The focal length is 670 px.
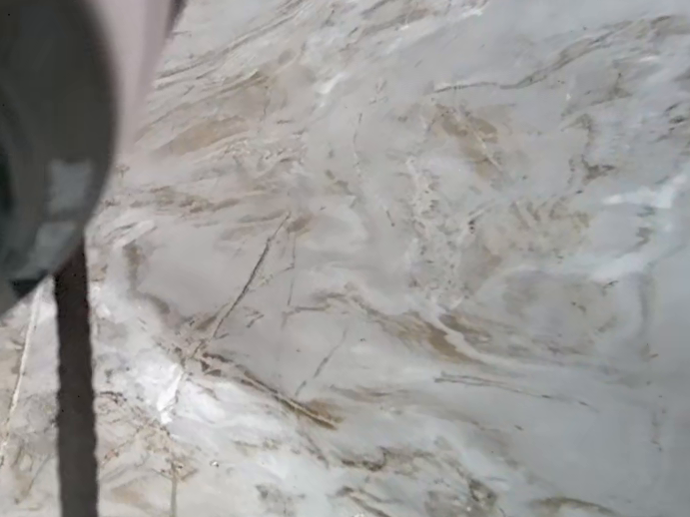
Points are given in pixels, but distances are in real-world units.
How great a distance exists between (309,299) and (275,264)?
3.3 cm

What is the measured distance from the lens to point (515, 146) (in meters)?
0.42

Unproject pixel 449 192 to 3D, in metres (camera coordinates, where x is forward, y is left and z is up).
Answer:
(0.402, -0.049, 0.031)

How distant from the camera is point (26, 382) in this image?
339 mm

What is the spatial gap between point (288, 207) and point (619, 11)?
219 mm

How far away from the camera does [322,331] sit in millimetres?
344

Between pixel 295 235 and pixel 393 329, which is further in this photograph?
pixel 295 235

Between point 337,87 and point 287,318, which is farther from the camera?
point 337,87

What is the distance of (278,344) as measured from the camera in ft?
1.12

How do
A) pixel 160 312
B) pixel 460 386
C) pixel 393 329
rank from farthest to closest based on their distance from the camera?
pixel 160 312 → pixel 393 329 → pixel 460 386

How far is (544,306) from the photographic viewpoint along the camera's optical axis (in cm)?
34.2

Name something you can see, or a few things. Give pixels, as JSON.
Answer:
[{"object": "black cable", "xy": [77, 455]}]

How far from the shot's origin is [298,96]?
19.28 inches

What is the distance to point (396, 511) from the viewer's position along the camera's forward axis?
27.7cm

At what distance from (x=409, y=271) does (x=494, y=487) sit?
113 millimetres

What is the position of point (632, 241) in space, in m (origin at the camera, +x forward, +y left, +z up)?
(0.363, -0.117, 0.004)

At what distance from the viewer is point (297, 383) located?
0.32 metres

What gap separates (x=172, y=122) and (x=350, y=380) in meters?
0.26
